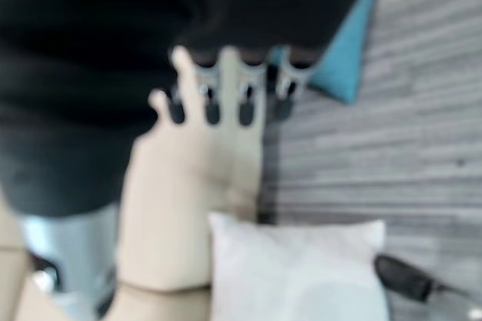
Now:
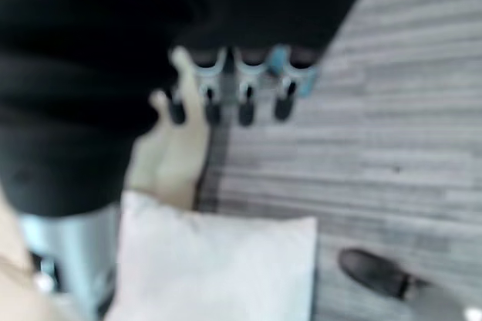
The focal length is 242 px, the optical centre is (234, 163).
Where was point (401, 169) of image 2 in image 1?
[465, 162]
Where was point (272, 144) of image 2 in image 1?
[324, 153]
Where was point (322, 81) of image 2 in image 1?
[367, 86]
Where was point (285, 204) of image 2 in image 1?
[347, 210]
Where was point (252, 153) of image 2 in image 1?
[305, 164]
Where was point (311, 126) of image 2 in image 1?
[362, 131]
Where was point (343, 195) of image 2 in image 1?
[407, 195]
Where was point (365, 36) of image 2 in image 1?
[403, 37]
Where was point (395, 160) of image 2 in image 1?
[457, 154]
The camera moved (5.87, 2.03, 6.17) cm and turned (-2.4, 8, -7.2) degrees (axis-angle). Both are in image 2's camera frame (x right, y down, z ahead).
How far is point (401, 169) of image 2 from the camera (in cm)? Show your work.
In image 1: (465, 162)
Lens distortion: small
With the camera's turn undone = (465, 162) rotated by (2.4, -8, 7.2) degrees = (407, 176)
Parallax in y = 176 - 169 = 7 px, too small to triangulate
Depth by eye ≈ 54.4 cm
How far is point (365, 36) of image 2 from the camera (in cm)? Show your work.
In image 1: (403, 37)
Lens distortion: small
With the camera's turn undone = (403, 37) rotated by (2.4, -8, 7.2) degrees = (373, 54)
Parallax in y = 54 - 36 = 18 px
Pixels from centre = 54 - 163 = -109 px
Depth = (focal length * move down - pixels from centre * move ahead) / parallax = (242 * 2.03 - (-109) * 6.17) / 18 = (491.26 - (-672.53)) / 18 = 1163.79 / 18 = 64.7 cm
